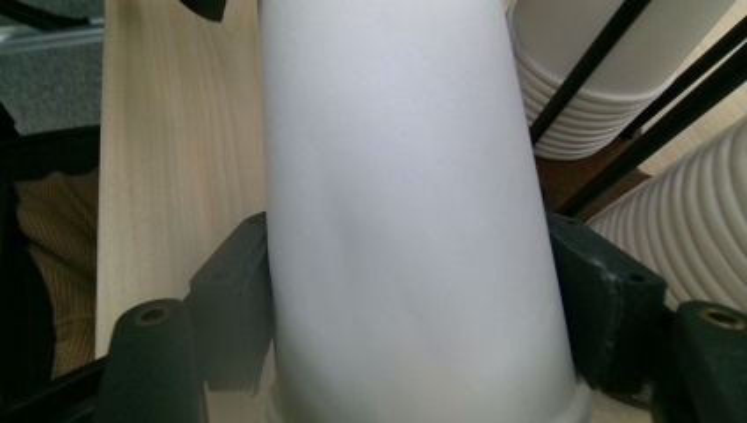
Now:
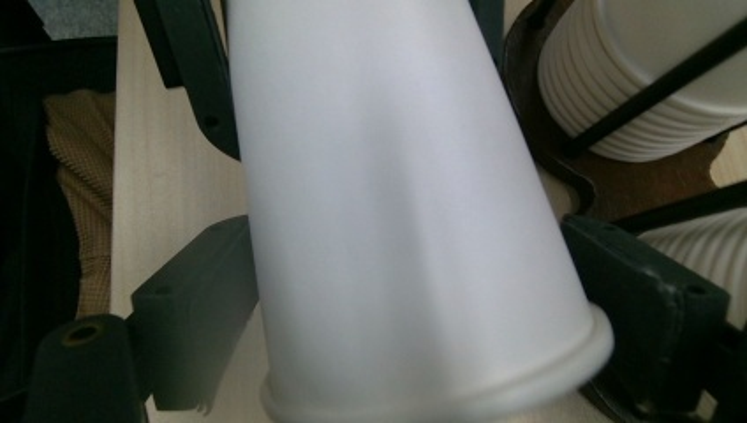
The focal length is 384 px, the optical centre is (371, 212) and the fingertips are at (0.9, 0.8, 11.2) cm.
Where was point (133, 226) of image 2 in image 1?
[118, 269]
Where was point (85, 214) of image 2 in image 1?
[59, 282]
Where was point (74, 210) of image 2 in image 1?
[48, 280]
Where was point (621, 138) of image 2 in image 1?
[553, 137]
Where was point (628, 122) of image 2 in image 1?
[554, 120]
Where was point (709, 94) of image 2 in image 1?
[610, 83]
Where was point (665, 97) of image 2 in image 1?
[576, 92]
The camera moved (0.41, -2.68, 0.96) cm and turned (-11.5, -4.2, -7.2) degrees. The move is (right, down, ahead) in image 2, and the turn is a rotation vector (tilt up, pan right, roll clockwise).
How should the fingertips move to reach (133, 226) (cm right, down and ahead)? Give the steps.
Same point in image 1: (118, 269)
Lens distortion: small
Without the rotation = (118, 269) rotated by (11.5, 4.2, 7.2) degrees = (157, 162)
Shift in y = 162 - 226 = -64 px
Pixels from centre = 162 - 212 = -50 px
Depth = (focal length * move down - pixels from centre * move ahead) / shift = (384 * (-2.68) - (-50) * 0.96) / (-64) = (-1029.12 - (-48)) / (-64) = -981.12 / (-64) = 15.3 cm
Right of the camera = (x - centre x) * depth / focal length = (133 - 371) * 15.3 / 384 = -9.5 cm
Down from the camera = (y - centre y) * depth / focal length = (226 - 212) * 15.3 / 384 = 0.6 cm
Offset = (right, down, depth) - fingertips = (-9.5, 0.6, 15.3) - (0.9, 0.8, 11.2) = (-10.4, -0.2, 4.1) cm
Would the fingertips close on that exact spot? no
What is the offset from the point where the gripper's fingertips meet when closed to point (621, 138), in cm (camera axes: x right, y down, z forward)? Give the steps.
Same point in image 1: (553, 137)
Lens distortion: small
Without the rotation = (553, 137) rotated by (11.5, 4.2, 7.2) degrees = (615, 76)
Shift in y = 76 - 138 = -62 px
Pixels from centre = 76 - 212 = -136 px
Depth = (focal length * move down - pixels from centre * move ahead) / shift = (384 * (-2.68) - (-136) * 0.96) / (-62) = (-1029.12 - (-130.56)) / (-62) = -898.56 / (-62) = 14.5 cm
Right of the camera = (x - centre x) * depth / focal length = (621 - 371) * 14.5 / 384 = 9.4 cm
Down from the camera = (y - centre y) * depth / focal length = (138 - 212) * 14.5 / 384 = -2.8 cm
Offset = (right, down, depth) - fingertips = (9.4, -2.8, 14.5) - (0.9, 0.8, 11.2) = (8.5, -3.6, 3.3) cm
Would the fingertips close on that exact spot? no
